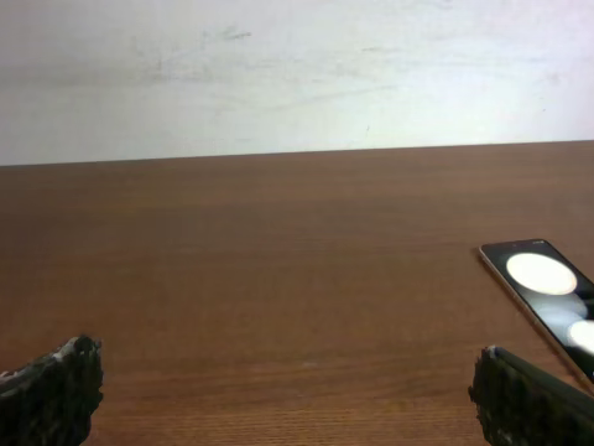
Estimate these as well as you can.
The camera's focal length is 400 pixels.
In camera coordinates, the spot at x=307, y=376 has a depth of 28.8 cm.
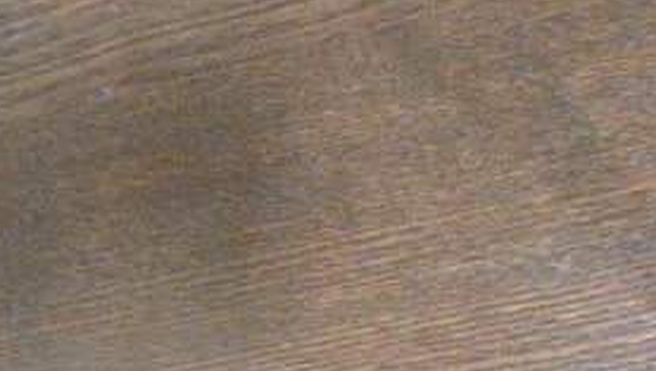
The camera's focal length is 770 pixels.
In camera coordinates, the spot at x=215, y=108 has a depth of 23.1 cm.
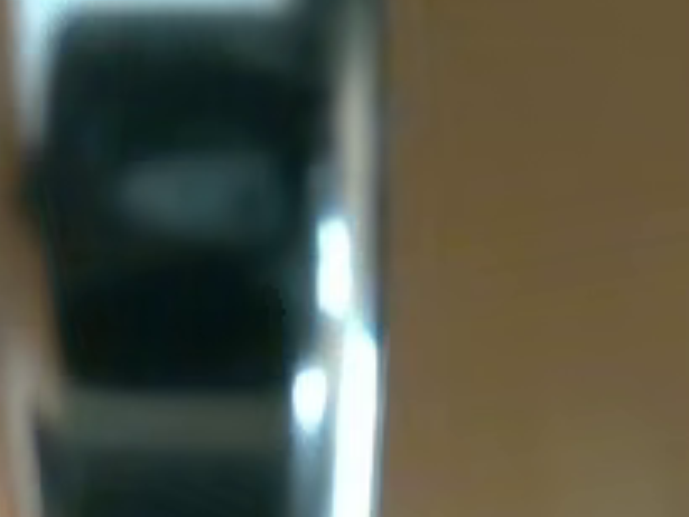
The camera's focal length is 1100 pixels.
In camera coordinates, the spot at x=478, y=229 has a depth of 79.7 cm.
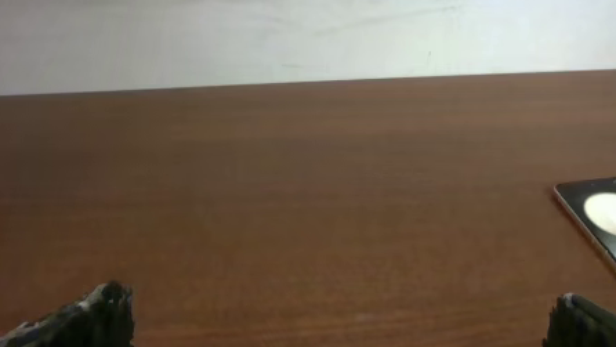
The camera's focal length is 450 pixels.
In camera coordinates, the spot at x=369, y=257 has a depth of 34.2 cm.
